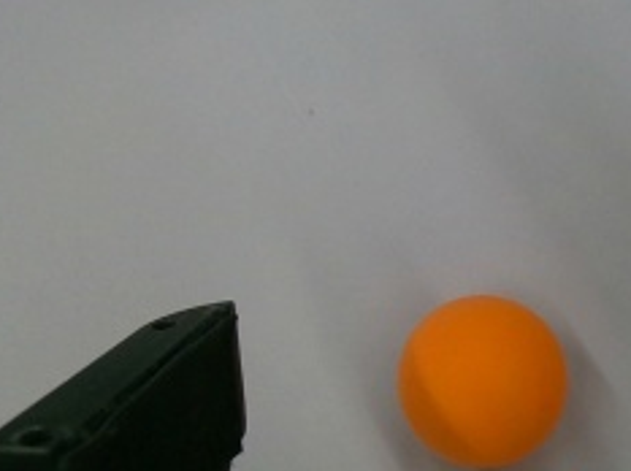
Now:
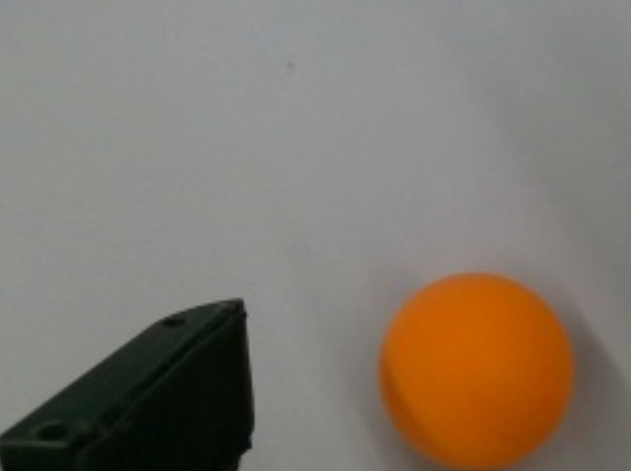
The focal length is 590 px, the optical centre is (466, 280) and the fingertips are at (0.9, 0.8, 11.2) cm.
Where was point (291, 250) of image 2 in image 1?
[308, 274]
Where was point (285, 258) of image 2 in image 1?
[303, 281]
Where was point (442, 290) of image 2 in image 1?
[453, 310]
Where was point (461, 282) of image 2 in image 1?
[468, 303]
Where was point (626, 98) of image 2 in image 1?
[610, 135]
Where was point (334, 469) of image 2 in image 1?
out of view
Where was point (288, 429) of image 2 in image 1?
[309, 435]
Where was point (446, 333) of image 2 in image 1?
[457, 346]
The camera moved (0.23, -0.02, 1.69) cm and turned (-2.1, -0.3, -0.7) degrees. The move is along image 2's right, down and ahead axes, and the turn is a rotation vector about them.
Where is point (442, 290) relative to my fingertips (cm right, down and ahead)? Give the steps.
Same point in image 1: (453, 310)
Lens distortion: small
With the camera's turn undone = (453, 310) rotated by (2.1, 0.3, 0.7) degrees = (456, 288)
Shift in x = 456 - 442 = 14 px
Pixels from centre = 456 - 466 = -10 px
Depth = (focal length * move right - pixels from centre * move ahead) / shift = (590 * 0.23 - (-10) * 1.69) / 14 = (135.7 - (-16.9)) / 14 = 152.6 / 14 = 10.9 cm
Right of the camera = (x - centre x) * depth / focal length = (442 - 466) * 10.9 / 590 = -0.4 cm
Down from the camera = (y - centre y) * depth / focal length = (290 - 280) * 10.9 / 590 = 0.2 cm
From the fingertips = (right, down, depth) - fingertips = (-0.4, 0.2, 10.9) - (0.9, 0.8, 11.2) = (-1.3, -0.6, -0.3) cm
Between the fingers? yes
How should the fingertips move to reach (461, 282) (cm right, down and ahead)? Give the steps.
Same point in image 1: (468, 303)
Lens distortion: small
With the camera's turn undone = (468, 303) rotated by (2.1, 0.3, 0.7) degrees = (471, 281)
Shift in x = 471 - 461 = 10 px
Pixels from centre = 471 - 466 = 5 px
Depth = (focal length * move right - pixels from centre * move ahead) / shift = (590 * 0.23 - 5 * 1.69) / 10 = (135.7 - 8.45) / 10 = 127.25 / 10 = 12.7 cm
Right of the camera = (x - centre x) * depth / focal length = (461 - 466) * 12.7 / 590 = -0.1 cm
Down from the camera = (y - centre y) * depth / focal length = (282 - 280) * 12.7 / 590 = 0.0 cm
From the fingertips = (right, down, depth) - fingertips = (-0.1, 0.0, 12.7) - (0.9, 0.8, 11.2) = (-1.0, -0.8, 1.5) cm
Between the fingers? no
